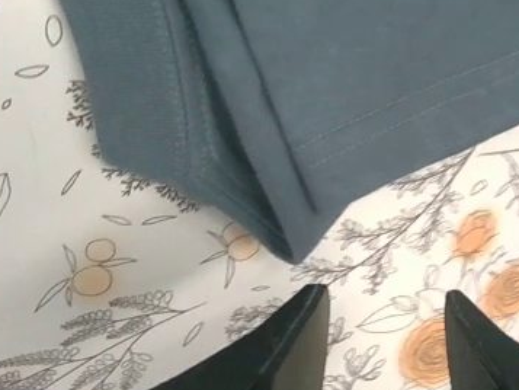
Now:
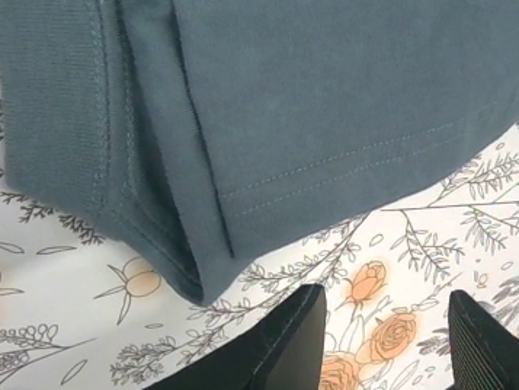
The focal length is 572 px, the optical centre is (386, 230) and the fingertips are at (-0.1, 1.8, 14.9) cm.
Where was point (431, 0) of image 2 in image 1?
out of view
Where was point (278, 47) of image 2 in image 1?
out of view
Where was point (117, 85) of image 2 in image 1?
[184, 51]
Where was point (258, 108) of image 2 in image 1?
[319, 54]
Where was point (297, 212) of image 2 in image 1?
[374, 158]
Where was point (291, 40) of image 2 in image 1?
out of view
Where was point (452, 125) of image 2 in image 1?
out of view
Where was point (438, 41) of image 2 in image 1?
out of view
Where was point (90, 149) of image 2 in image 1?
[169, 118]
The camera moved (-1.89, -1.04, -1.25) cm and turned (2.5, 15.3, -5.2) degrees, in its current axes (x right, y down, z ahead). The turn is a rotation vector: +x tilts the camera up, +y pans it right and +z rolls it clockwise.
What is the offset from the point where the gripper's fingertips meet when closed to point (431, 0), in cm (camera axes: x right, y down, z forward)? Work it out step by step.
In image 1: out of view, so can't triangulate
Depth ~ 17.9 cm
Right of the camera = (x - centre x) * depth / focal length = (431 - 386) * 17.9 / 572 = 1.4 cm
Down from the camera = (y - centre y) * depth / focal length = (0 - 230) * 17.9 / 572 = -7.2 cm
Offset = (right, down, depth) - fingertips = (1.4, -7.2, 17.9) - (-0.1, 1.8, 14.9) = (1.5, -9.0, 3.0) cm
Between the fingers? no
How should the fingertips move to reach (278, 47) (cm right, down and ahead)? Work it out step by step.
In image 1: out of view, so can't triangulate
Depth ~ 16.0 cm
Right of the camera = (x - centre x) * depth / focal length = (278 - 386) * 16.0 / 572 = -3.0 cm
Down from the camera = (y - centre y) * depth / focal length = (47 - 230) * 16.0 / 572 = -5.1 cm
Offset = (right, down, depth) - fingertips = (-3.0, -5.1, 16.0) - (-0.1, 1.8, 14.9) = (-2.9, -6.9, 1.1) cm
Between the fingers? no
